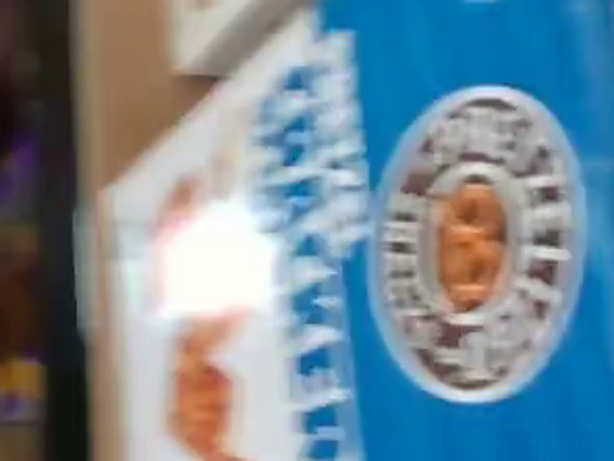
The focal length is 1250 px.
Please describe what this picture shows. The picture is a blurred close-up of blue and white packaging with an oval emblem, white lettering along a jagged blue and white border, and a bright glare on the white part.
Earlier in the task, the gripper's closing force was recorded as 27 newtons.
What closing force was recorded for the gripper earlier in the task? 27 newtons
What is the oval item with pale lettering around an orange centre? An emblem or logo printed on packaging
Need depth of the blue carton at pixel (498, 223) from the camera. Give it in millimeters. A rough figure will do. 223 millimetres
How far does the camera sit from pixel (247, 140) (millimeters)? A rough figure will do. 306 millimetres
